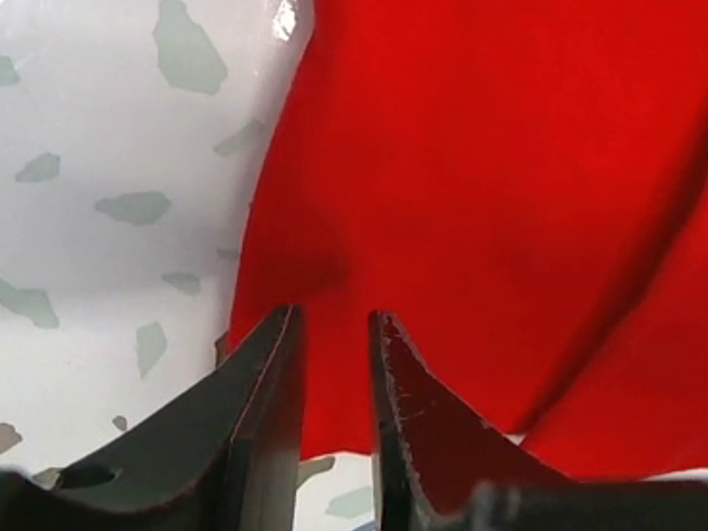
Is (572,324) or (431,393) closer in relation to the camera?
(431,393)

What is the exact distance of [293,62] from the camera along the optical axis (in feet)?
0.459

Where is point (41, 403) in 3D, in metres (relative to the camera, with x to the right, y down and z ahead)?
(-0.069, 0.030, 0.171)

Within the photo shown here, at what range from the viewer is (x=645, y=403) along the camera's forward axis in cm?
21.5

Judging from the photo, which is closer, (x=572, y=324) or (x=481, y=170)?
(x=481, y=170)

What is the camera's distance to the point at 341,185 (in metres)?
0.153

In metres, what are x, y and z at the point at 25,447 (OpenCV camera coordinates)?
(-0.075, 0.041, 0.177)

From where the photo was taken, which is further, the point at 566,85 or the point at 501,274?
the point at 501,274

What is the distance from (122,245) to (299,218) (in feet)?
0.118

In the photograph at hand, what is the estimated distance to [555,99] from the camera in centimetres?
15.4

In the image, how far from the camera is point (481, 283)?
0.179 meters

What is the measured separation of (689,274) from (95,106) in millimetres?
146

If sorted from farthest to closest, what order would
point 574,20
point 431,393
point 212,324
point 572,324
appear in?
point 572,324 → point 212,324 → point 574,20 → point 431,393

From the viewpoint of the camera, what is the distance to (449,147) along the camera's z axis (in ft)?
0.507

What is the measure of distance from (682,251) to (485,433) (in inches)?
4.65

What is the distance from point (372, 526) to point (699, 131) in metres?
0.142

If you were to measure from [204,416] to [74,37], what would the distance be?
74 millimetres

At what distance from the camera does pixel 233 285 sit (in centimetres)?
16.6

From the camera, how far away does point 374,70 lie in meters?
0.140

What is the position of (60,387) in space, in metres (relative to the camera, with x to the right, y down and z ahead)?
(-0.065, 0.027, 0.170)

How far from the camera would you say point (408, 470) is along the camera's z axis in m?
0.075

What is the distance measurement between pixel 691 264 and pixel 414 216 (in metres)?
0.077

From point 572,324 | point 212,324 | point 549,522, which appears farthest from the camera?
point 572,324
